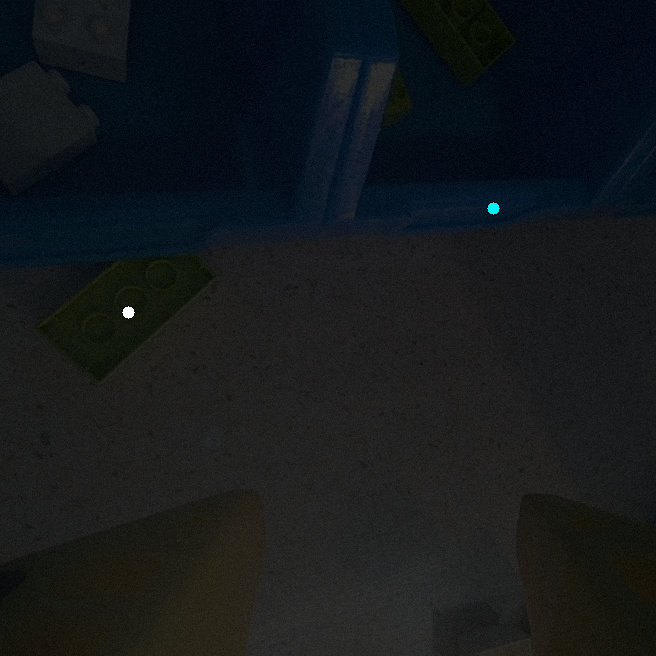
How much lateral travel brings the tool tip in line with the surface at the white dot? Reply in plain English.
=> For the fingers to line up with the surface at the white dot, the hand should shift 11cm left.
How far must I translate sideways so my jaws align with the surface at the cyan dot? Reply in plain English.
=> With respect to the gripper tips, the lateral displacement of the surface at the cyan dot is 5cm right.
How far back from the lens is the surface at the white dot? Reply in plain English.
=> The z-distance from the camera to the surface at the white dot is 21cm.
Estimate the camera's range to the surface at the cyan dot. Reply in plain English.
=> The surface at the cyan dot sits 25cm from the camera.
